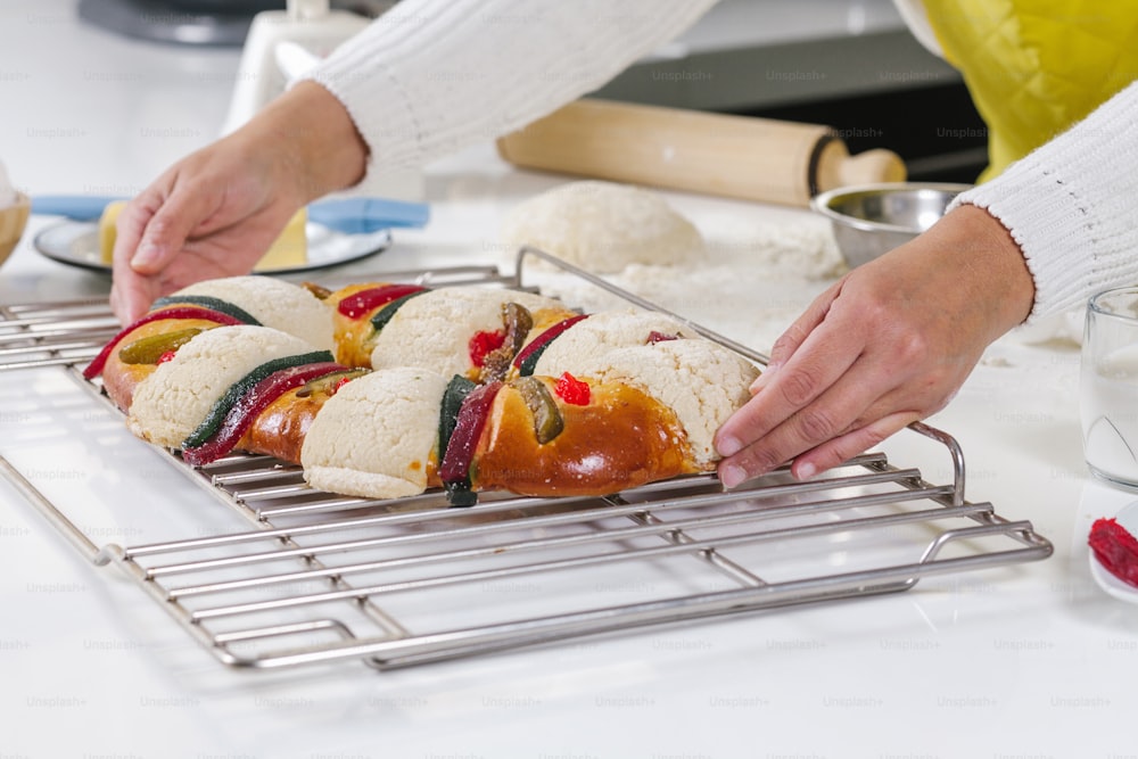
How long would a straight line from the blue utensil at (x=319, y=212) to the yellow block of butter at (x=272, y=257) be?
The distance is about 10.9 centimetres.
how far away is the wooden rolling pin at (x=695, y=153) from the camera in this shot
Approximately 163.1 centimetres.
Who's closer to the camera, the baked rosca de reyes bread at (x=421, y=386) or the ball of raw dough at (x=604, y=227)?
The closer one is the baked rosca de reyes bread.
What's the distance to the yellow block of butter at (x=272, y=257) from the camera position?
Close to 142.6 centimetres.
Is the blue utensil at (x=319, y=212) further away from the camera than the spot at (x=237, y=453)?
yes
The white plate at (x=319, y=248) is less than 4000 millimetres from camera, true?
yes
